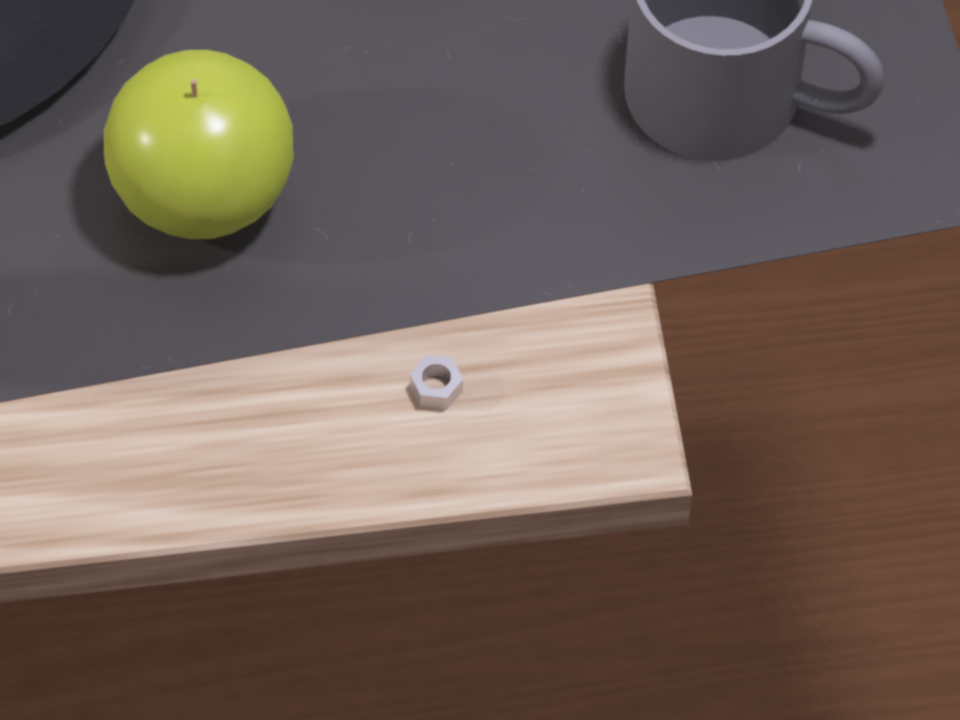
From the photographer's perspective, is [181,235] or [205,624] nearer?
[181,235]

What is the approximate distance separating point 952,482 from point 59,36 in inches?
42.55

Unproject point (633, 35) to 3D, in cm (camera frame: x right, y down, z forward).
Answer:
(6.5, -13.8, 171.2)

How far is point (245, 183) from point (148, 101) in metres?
0.05

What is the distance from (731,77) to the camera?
169.0 centimetres

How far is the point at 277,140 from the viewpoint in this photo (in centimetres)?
168.0

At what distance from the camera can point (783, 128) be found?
5.740 ft

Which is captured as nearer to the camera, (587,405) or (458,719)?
(587,405)

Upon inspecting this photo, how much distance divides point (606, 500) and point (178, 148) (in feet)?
0.75

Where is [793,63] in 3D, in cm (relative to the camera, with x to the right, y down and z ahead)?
(13.3, -12.5, 170.8)

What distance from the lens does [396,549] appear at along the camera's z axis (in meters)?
1.67

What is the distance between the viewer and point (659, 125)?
1736mm

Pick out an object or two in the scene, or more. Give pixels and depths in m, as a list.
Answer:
- nut (431, 370): 1.683 m

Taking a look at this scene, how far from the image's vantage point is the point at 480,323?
1.70 metres

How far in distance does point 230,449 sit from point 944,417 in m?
1.13

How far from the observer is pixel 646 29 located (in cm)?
169.1

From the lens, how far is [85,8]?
1764 millimetres
